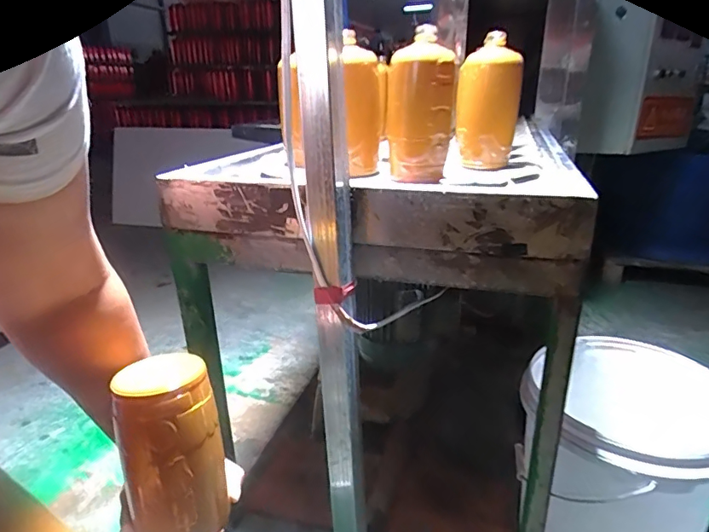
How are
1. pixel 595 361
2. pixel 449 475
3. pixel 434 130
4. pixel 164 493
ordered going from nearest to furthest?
pixel 164 493 < pixel 434 130 < pixel 595 361 < pixel 449 475

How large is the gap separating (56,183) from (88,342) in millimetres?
187

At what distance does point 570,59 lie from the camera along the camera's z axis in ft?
4.04

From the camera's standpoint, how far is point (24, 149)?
10.00 inches

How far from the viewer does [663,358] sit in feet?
2.74

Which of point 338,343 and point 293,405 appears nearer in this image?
point 338,343

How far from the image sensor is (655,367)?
0.84 meters

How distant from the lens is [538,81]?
1284 millimetres

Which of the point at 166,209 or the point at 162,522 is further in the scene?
the point at 166,209

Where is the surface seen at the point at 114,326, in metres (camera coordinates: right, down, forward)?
(-0.208, 0.053, 0.424)

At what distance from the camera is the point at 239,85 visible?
265.0 cm

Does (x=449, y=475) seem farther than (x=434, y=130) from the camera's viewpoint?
Yes

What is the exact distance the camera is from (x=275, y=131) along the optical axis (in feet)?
5.51

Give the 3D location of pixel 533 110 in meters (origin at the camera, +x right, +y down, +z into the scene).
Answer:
(0.484, -0.420, 1.319)

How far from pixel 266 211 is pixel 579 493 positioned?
59.7 cm

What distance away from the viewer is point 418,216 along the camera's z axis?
0.56 metres

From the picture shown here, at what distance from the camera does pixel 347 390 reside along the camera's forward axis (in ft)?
2.06

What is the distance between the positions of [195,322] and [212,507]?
33.4 cm

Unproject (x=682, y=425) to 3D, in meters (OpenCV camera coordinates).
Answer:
(0.556, 0.271, 0.829)

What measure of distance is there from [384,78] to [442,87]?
10.3cm

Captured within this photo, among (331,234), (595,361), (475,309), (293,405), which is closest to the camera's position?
(331,234)

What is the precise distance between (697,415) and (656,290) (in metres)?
1.21

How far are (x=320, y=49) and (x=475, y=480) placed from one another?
2.950ft
